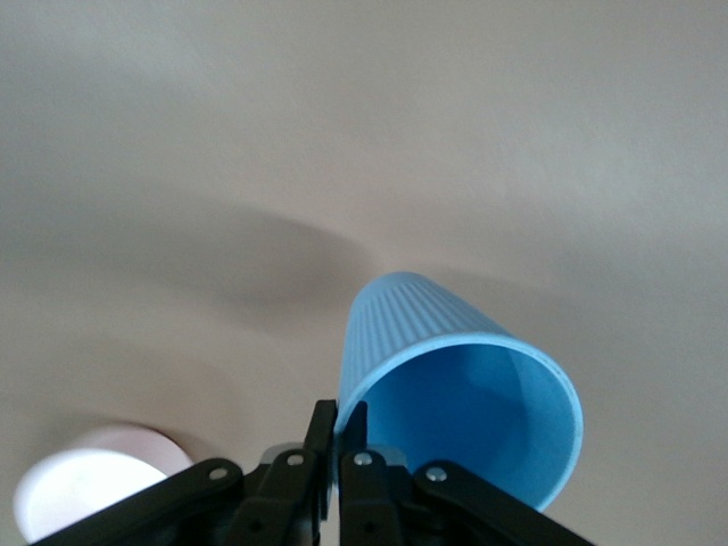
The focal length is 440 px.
Please identify which of the spot at pixel (80, 440) and the spot at pixel (360, 460) is nearest the camera.
The spot at pixel (360, 460).
Is the spot at pixel (246, 26) nearer the camera than the spot at pixel (520, 256) is? Reply YES or NO.
YES.
Let me know how far beyond the spot at pixel (294, 470) the spot at pixel (561, 183) sits along the viewing direction.
6.9 inches.
